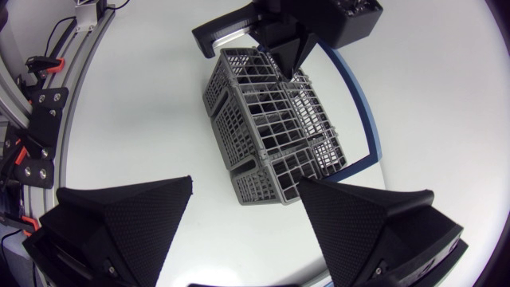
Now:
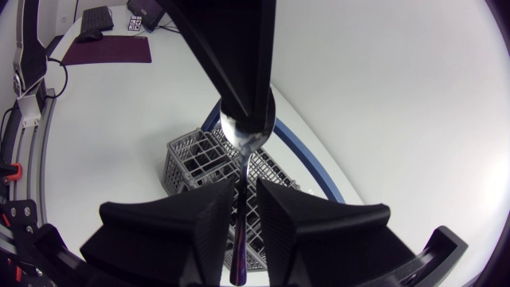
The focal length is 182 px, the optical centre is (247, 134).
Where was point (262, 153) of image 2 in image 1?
[310, 90]
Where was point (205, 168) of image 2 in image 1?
[251, 82]
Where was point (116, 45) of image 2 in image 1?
out of view
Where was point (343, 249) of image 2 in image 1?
on the gripper
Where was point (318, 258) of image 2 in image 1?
on the gripper
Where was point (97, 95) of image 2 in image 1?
[158, 15]
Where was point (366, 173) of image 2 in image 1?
[399, 167]
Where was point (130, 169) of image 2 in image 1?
[175, 78]
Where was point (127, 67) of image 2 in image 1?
out of view
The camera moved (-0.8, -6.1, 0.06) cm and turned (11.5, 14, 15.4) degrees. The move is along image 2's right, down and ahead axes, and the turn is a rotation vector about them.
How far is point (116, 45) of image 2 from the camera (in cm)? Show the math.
In image 1: out of view, so can't triangulate
Depth by eye ~ 49.1 cm
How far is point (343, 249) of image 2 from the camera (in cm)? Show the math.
In image 1: it moves with the camera, so can't triangulate
Depth by eye ~ 3.4 cm
